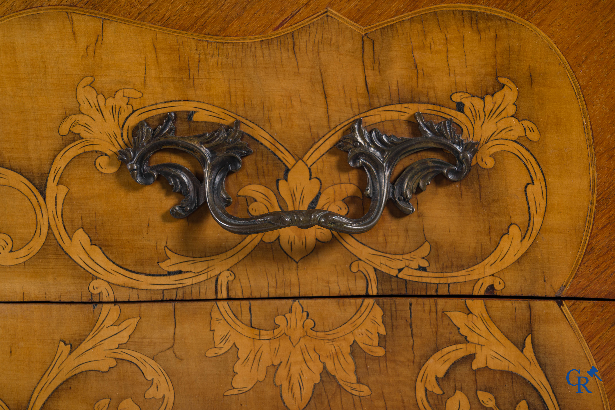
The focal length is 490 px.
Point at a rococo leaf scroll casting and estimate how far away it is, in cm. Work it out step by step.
Location: (357, 149)
Endpoints: (131, 174), (468, 169)
Apparent size = √((468 − 131)² + (174 − 169)²) = 337 px
Physical size ≈ 16.0 cm
Depth = focal length × physical size ÷ apparent size = 490 × 16.0 ÷ 337 = 23.3 cm
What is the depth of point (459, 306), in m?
0.239
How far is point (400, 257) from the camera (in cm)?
23.9
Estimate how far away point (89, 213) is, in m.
0.237
